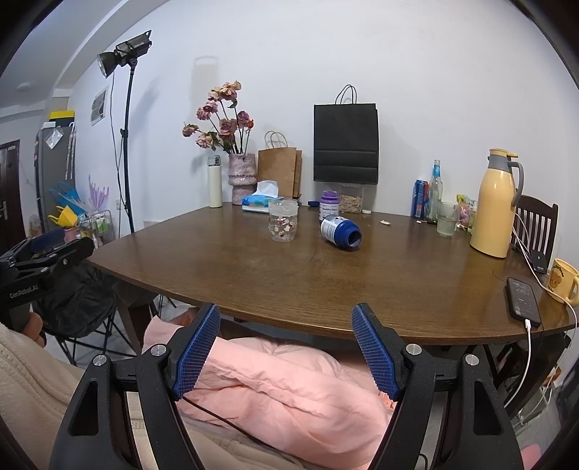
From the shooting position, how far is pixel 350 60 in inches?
28.18

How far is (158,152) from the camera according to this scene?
118.2cm

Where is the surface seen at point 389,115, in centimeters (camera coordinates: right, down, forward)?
(44.8, -55.8, 76.3)

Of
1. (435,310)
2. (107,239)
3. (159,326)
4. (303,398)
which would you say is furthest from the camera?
(107,239)

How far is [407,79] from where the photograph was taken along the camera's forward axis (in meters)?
0.667

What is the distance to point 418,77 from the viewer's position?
0.644m

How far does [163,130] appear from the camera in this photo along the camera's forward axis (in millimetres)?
1120

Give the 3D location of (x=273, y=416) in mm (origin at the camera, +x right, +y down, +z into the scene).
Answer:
(-15, 200, 203)

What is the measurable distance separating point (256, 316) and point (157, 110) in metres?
1.508

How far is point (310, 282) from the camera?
347 millimetres

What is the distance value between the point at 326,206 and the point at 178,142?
1.013 meters

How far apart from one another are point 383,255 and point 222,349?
368 mm

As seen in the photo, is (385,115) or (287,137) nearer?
(385,115)

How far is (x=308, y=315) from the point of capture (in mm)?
267

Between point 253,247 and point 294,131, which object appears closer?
point 253,247

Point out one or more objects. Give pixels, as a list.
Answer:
- whole phone (523, 302)

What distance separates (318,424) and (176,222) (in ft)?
2.421

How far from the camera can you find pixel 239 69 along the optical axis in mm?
872
